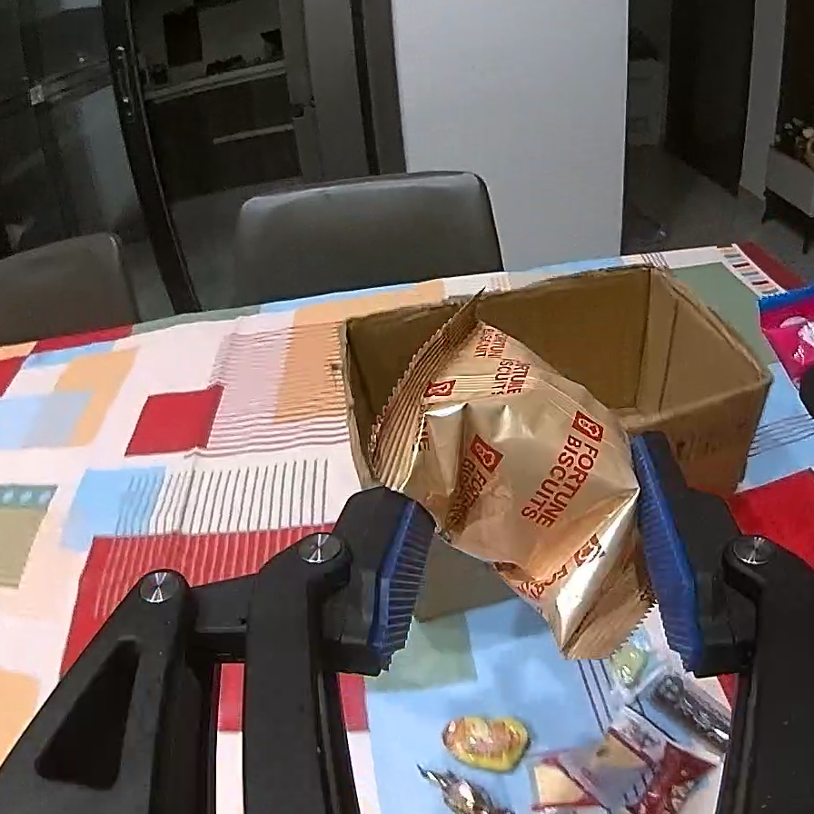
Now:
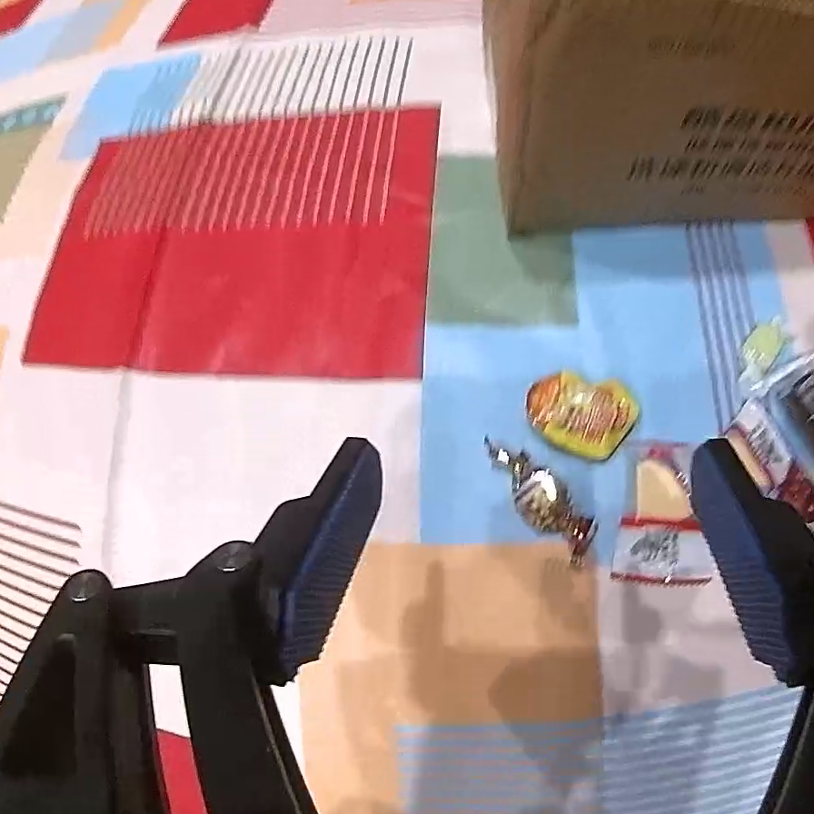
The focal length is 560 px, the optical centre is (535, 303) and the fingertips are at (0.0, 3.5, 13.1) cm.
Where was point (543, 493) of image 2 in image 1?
[465, 797]
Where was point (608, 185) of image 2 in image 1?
[485, 573]
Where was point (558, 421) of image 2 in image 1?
[467, 748]
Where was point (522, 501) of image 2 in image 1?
[451, 803]
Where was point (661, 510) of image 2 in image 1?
[559, 797]
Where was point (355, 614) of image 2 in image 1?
out of view
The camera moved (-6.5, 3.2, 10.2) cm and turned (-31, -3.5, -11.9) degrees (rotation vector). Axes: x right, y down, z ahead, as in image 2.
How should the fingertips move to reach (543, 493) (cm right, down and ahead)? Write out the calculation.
Match in image 1: (465, 797)
Lens distortion: too large to triangulate
Depth by eye: about 21.7 cm
Right of the camera: about 0.3 cm
Down from the camera: about 7.7 cm
From the fingertips = (right, down, depth) - fingertips = (0.3, 7.7, 21.7) - (0.0, 3.5, 13.1) = (0.3, 4.2, 8.6) cm
Between the fingers? no
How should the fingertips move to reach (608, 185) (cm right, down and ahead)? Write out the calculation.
Match in image 1: (485, 573)
Lens distortion: too large to triangulate
Depth by eye: about 24.8 cm
Right of the camera = (x - centre x) * depth / focal length = (608 - 535) * 24.8 / 560 = 3.2 cm
Down from the camera = (y - centre y) * depth / focal length = (185 - 303) * 24.8 / 560 = -5.2 cm
From the fingertips = (right, down, depth) - fingertips = (3.2, -5.2, 24.8) - (0.0, 3.5, 13.1) = (3.2, -8.7, 11.7) cm
Between the fingers? no
